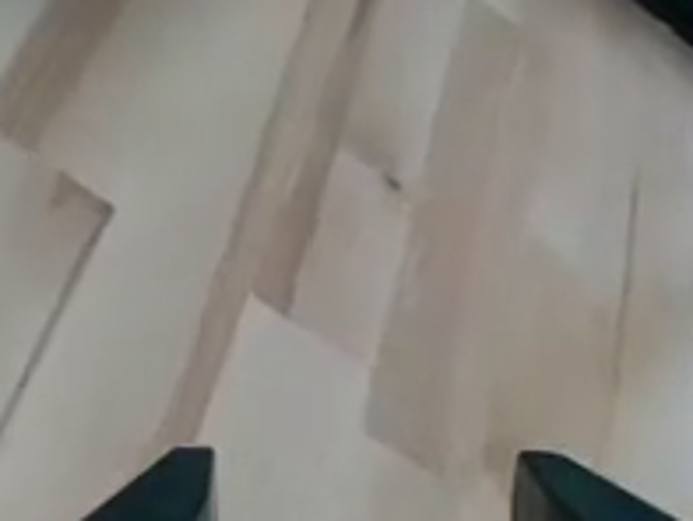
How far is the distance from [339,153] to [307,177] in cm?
2.0

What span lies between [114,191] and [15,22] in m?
0.06

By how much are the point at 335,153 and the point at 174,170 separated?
64 mm

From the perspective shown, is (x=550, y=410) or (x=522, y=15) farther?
(x=522, y=15)

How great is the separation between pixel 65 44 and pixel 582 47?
9.87 inches

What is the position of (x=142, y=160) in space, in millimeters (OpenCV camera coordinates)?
(-57, -28, 314)

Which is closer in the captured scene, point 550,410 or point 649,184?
point 550,410

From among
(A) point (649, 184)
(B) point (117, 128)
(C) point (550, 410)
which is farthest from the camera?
(A) point (649, 184)

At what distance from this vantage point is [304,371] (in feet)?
1.03

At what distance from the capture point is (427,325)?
351 mm

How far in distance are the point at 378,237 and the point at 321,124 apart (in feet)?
0.14

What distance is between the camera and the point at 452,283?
368 millimetres

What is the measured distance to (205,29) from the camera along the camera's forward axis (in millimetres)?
356

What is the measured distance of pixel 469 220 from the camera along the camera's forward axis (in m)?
0.39

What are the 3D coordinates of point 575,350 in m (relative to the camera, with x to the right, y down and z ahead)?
(0.076, 0.030, 0.389)

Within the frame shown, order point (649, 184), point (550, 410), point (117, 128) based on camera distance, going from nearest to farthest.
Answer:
point (117, 128) → point (550, 410) → point (649, 184)

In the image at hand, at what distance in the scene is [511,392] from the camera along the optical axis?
1.179ft

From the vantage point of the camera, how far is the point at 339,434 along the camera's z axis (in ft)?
1.01

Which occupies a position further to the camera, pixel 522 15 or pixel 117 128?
pixel 522 15

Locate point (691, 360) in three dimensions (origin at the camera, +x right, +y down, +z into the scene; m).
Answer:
(0.126, 0.037, 0.427)

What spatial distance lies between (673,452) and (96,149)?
0.22 meters

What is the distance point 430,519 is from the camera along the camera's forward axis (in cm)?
31.4

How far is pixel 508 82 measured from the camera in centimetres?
44.6
